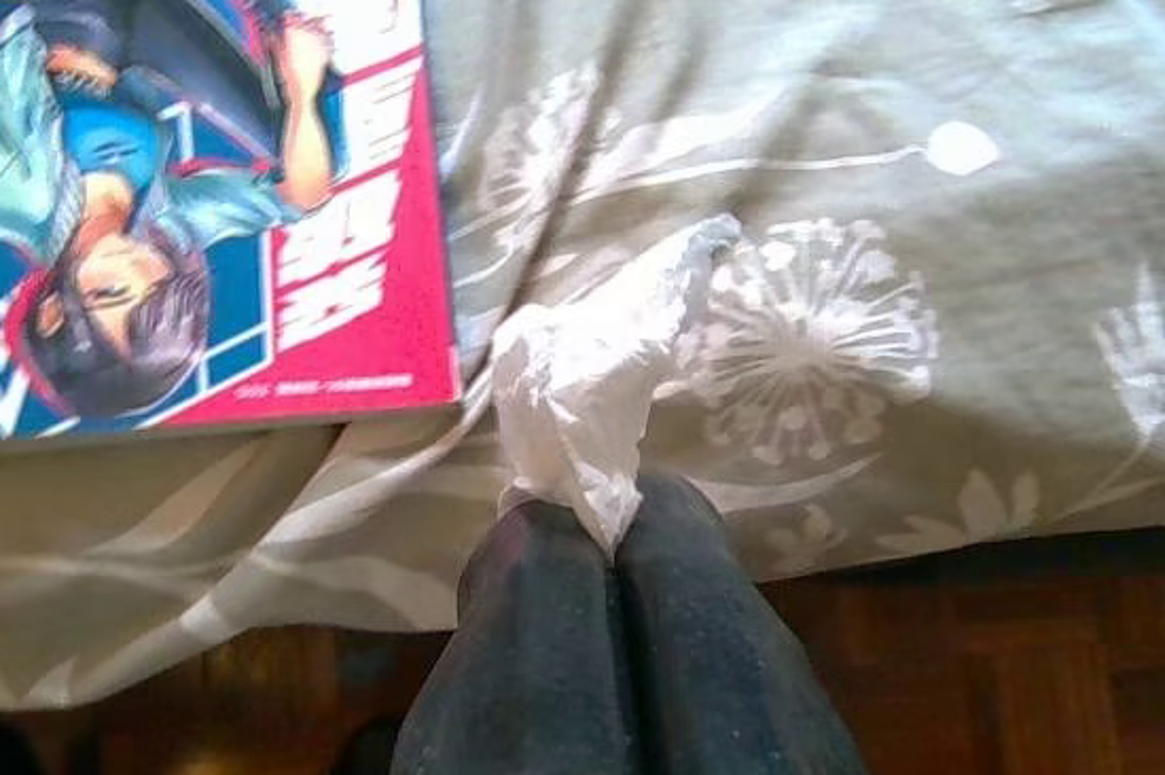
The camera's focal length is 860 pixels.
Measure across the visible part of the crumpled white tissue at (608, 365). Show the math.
Actual span ~ 1.8 cm
Edge pixels: (513, 329), (662, 385)
Span in the image = sqrt((662 - 513)**2 + (385 - 329)**2) = 159 px
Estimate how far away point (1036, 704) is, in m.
0.793
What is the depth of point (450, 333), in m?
0.241
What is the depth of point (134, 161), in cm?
23.5
